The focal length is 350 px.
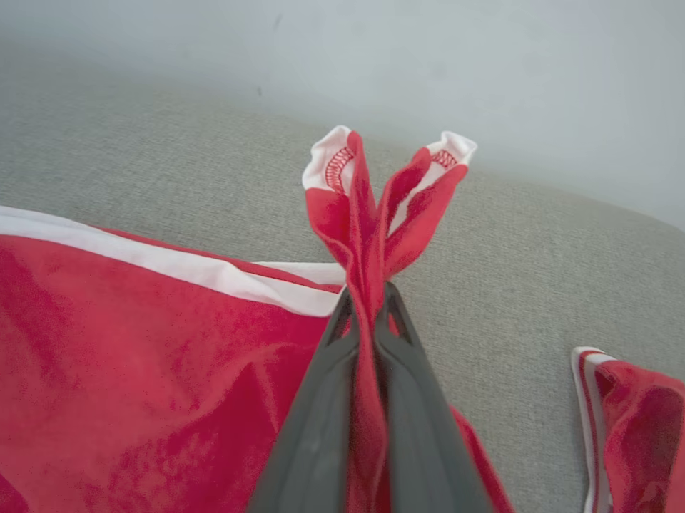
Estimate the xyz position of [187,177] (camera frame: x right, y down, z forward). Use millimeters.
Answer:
(-105, -53, 254)

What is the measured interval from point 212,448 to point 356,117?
0.414m

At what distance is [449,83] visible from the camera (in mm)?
395

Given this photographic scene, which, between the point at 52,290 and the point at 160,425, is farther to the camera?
the point at 52,290

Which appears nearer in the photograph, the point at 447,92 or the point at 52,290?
the point at 52,290

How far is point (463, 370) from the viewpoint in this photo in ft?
0.622

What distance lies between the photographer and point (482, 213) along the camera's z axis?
264mm

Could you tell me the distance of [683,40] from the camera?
0.297 m

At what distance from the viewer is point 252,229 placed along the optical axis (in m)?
0.233

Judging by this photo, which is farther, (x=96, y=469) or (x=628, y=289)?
(x=628, y=289)

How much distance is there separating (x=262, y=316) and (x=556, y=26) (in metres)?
0.382

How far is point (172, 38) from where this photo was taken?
44.3 cm

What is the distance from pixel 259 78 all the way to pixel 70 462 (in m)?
0.435

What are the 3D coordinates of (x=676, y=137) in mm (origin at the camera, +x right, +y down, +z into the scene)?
(390, -143, 365)

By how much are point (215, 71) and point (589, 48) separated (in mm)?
423

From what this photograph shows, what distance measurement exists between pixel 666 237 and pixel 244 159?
1.233 ft

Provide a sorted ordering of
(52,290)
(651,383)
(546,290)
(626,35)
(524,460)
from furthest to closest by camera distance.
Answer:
(626,35), (546,290), (52,290), (524,460), (651,383)

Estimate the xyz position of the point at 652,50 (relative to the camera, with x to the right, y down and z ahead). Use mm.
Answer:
(304, -206, 313)

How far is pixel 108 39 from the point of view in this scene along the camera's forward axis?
464 millimetres

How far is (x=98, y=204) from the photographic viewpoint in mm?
233

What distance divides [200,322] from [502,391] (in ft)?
0.560

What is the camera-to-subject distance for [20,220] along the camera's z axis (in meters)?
0.211

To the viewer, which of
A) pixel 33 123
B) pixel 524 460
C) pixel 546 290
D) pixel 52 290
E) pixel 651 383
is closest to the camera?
pixel 651 383
